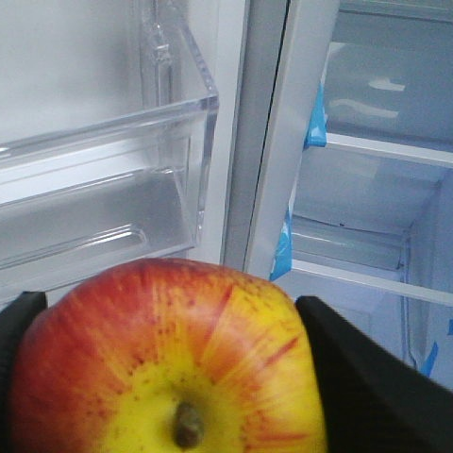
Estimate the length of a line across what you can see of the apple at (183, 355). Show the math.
Actual span ≈ 6.1 cm
Endpoints: (17, 355), (310, 355)
Span in pixels = 310 - 17 = 293 px
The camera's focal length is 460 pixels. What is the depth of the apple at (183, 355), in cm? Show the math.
Depth = focal length × actual span / span in pixels = 460 × 6.1 / 293 = 9.6 cm
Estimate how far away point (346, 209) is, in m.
1.08
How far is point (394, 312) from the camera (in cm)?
102.8
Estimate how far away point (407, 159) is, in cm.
50.9
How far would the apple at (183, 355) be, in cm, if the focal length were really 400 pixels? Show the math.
Depth = focal length × actual span / span in pixels = 400 × 6.1 / 293 = 8.3 cm
